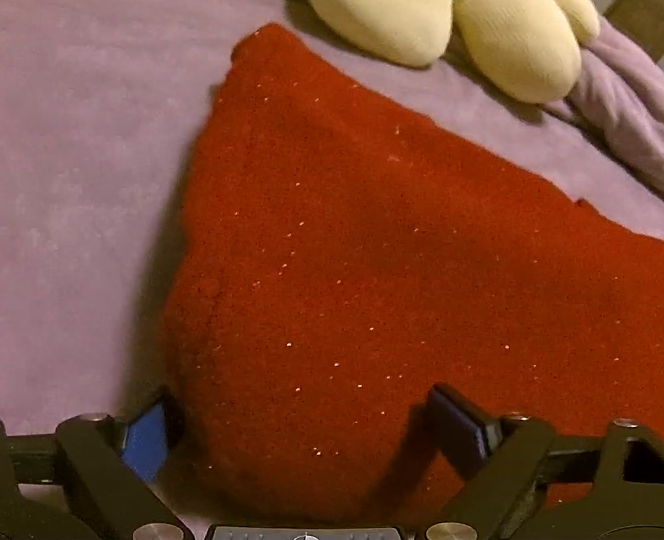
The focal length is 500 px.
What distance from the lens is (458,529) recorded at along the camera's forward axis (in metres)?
0.06

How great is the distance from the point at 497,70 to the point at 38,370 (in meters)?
0.51

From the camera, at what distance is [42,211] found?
18.9 centimetres

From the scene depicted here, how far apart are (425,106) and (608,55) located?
38.8 cm

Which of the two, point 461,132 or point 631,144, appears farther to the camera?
point 631,144

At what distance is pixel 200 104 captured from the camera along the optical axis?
282mm

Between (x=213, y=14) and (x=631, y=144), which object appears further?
(x=631, y=144)

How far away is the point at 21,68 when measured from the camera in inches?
9.05

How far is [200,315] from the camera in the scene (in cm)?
13.1

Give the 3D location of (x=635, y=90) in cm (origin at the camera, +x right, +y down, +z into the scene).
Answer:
(44.0, -25.4, 57.4)

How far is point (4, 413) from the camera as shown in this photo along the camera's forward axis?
0.14 metres

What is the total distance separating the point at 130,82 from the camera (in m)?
0.27

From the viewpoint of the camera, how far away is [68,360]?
161mm

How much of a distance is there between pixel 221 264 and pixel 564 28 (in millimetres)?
522

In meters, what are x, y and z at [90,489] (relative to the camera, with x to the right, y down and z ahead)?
(-0.039, 0.036, 0.067)

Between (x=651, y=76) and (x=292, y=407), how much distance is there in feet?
2.40

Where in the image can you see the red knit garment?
(409, 258)

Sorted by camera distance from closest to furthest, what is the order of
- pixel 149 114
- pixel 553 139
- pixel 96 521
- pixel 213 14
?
1. pixel 96 521
2. pixel 149 114
3. pixel 213 14
4. pixel 553 139
